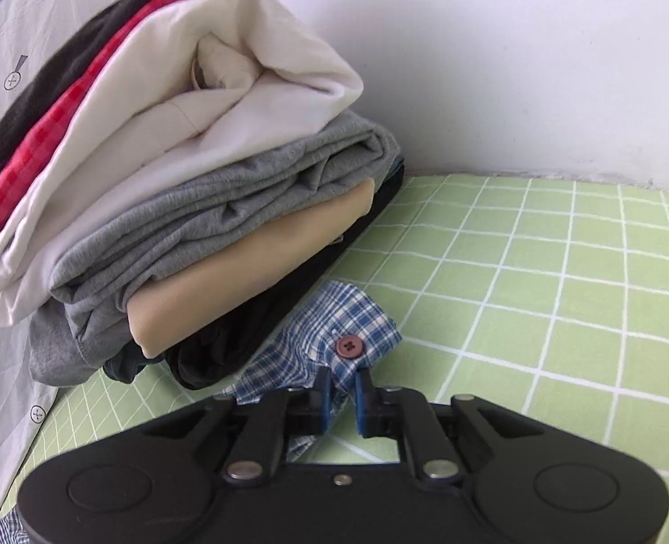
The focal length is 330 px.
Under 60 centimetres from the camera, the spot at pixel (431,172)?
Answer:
Yes
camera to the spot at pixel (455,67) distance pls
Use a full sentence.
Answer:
From the lens, the spot at pixel (455,67) is about 25.3 centimetres away.
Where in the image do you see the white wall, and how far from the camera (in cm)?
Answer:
(518,70), 21.8 centimetres
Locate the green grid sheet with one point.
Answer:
(563,294)
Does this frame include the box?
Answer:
No
